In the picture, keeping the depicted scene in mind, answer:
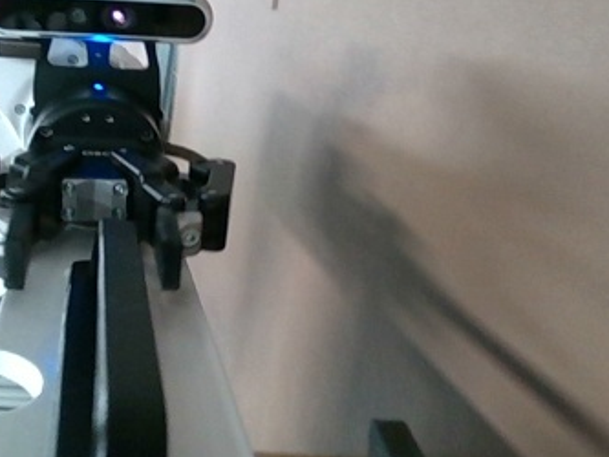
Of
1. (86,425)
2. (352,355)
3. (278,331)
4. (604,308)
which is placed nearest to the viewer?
(86,425)

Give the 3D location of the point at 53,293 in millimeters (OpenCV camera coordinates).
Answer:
(-97, 25, 266)

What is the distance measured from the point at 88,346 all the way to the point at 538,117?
18.7 centimetres

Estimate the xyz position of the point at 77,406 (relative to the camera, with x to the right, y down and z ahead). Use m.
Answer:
(-0.060, 0.048, 0.186)

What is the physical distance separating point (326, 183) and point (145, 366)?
0.35 meters

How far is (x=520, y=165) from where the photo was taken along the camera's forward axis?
0.29 m

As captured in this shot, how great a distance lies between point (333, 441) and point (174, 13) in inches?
10.69

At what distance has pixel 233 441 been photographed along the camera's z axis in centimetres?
19.6

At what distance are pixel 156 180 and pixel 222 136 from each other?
1.861 ft

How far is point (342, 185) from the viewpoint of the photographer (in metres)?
0.47

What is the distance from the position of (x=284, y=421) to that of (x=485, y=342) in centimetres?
27.0

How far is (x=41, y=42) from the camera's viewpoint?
0.35 m

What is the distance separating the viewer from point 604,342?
242mm

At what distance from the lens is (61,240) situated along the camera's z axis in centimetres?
31.2

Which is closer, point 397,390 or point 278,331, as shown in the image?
point 397,390

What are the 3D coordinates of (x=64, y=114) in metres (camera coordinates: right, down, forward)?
(-0.118, -0.056, 0.335)

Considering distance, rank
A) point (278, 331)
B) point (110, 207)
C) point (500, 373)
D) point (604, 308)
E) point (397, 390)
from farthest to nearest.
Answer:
point (278, 331), point (397, 390), point (110, 207), point (500, 373), point (604, 308)

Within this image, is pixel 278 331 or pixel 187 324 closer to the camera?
pixel 187 324

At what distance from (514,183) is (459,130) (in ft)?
0.17

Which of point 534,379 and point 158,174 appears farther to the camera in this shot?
point 158,174

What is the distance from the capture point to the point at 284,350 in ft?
1.83

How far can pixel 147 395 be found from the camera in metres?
0.15

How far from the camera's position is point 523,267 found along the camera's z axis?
28.4 cm
